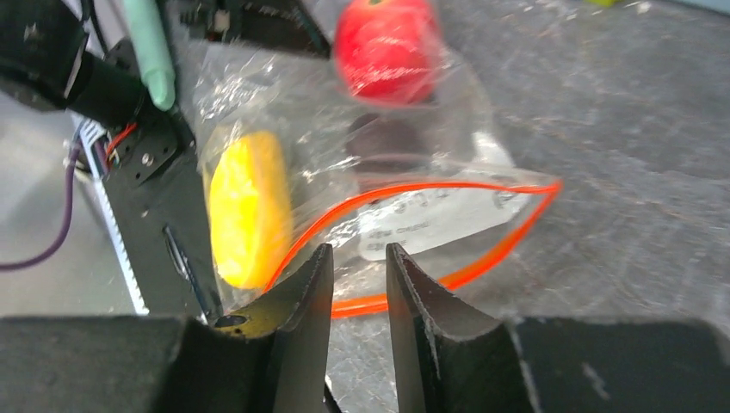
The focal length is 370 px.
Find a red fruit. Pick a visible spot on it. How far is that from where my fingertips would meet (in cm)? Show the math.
Where the fingertips would meet: at (359, 249), depth ≈ 15.0 cm
Red fruit: at (388, 43), depth ≈ 23.3 cm
Forward = object depth − fingertip depth = 23.3 − 15.0 = 8.3 cm
Right of the fingertips ≈ 1.8 cm
Down from the fingertips ≈ -12.0 cm
Total distance = √(forward² + right² + down²) = √(8.3² + 1.8² + (-12.0)²) = 14.7 cm
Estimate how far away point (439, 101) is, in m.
0.25
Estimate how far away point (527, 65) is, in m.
0.27
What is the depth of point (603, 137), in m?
0.24
